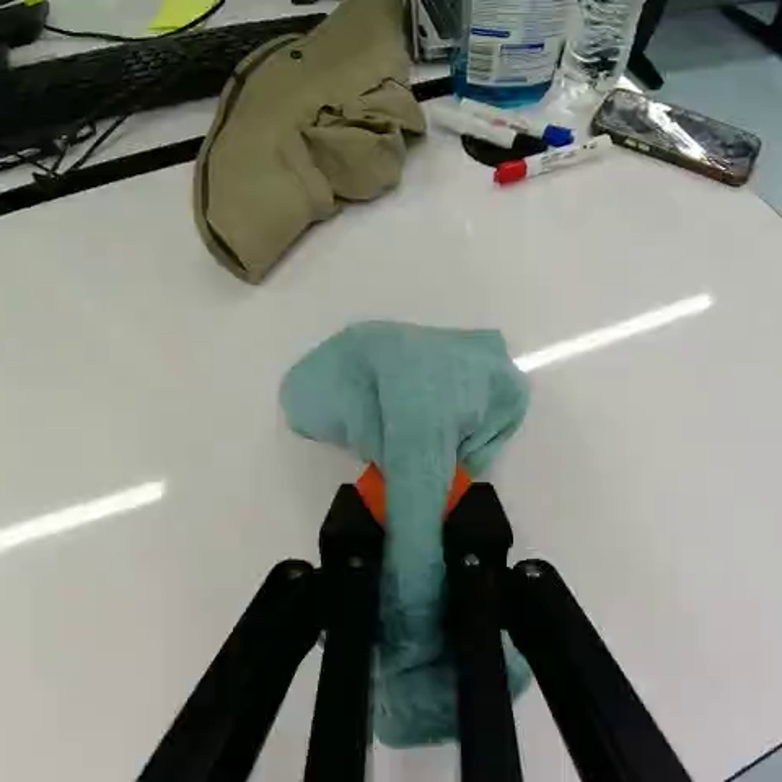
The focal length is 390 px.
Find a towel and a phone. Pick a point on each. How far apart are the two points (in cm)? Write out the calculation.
Towel: at (422, 399), depth ~ 13.3 cm
Phone: at (665, 131), depth ~ 38.9 cm
Difference across the image ~ 37.8 cm
Depth difference = 38.9 - 13.3 = 25.6 cm
Distance = sqrt(difference across the image**2 + depth difference**2) = sqrt(37.8**2 + 25.6**2) = 45.7 cm
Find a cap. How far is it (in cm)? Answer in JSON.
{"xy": [510, 171], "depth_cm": 36.3}
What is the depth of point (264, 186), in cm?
32.7
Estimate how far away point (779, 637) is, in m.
0.219
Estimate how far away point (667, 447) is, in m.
0.266
